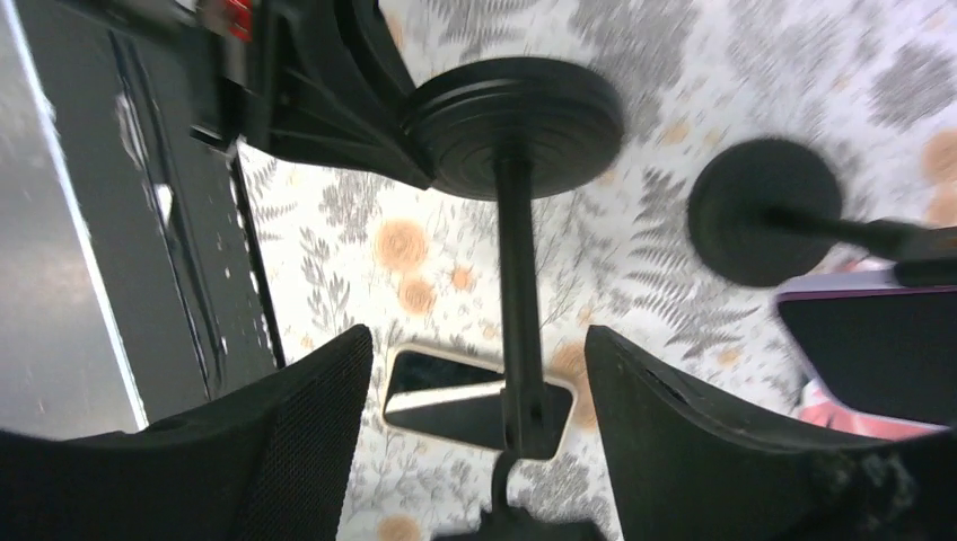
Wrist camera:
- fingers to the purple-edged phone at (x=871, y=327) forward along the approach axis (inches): 1.0
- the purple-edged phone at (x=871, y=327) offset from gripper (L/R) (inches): right 6.1
